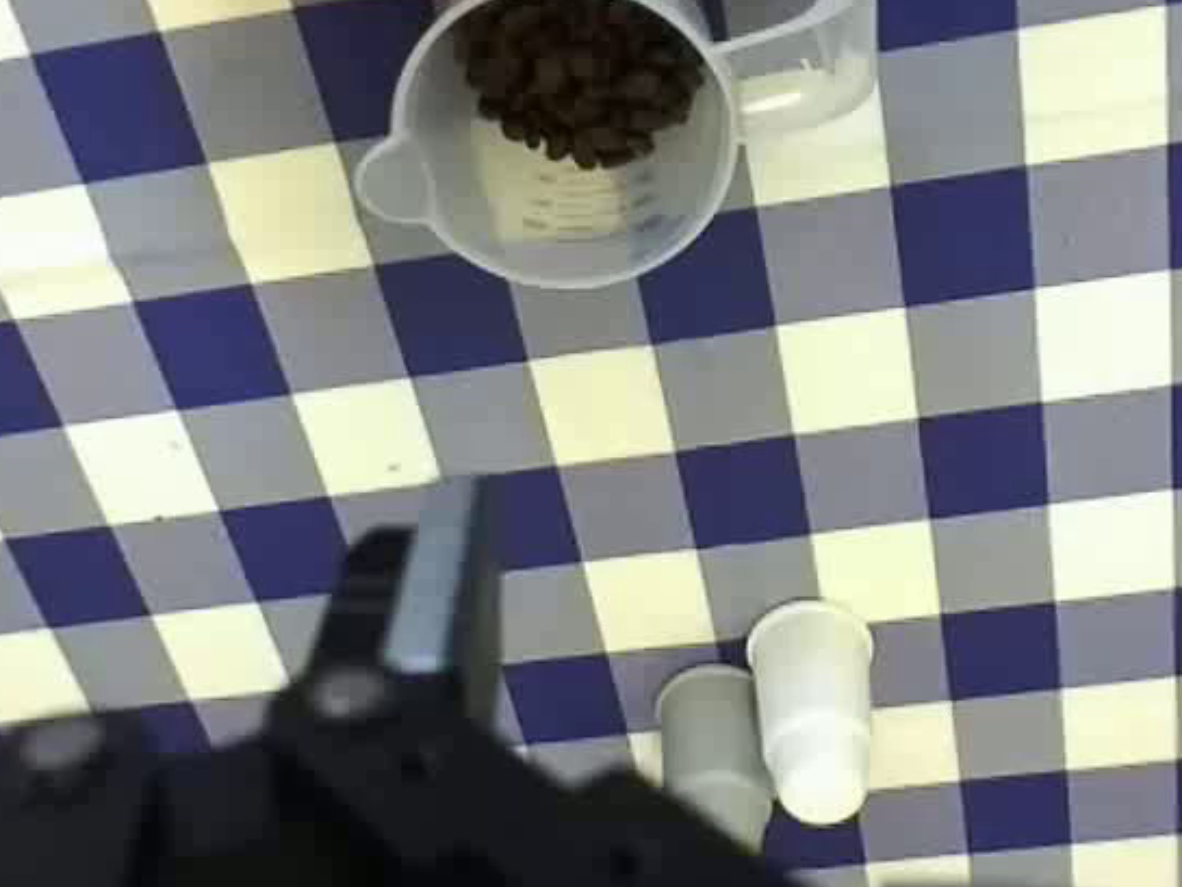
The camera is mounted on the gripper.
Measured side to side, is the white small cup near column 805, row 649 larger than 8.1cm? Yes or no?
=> no
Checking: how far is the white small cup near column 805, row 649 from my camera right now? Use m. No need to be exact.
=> 0.56m
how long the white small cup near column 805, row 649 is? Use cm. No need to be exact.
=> 8cm
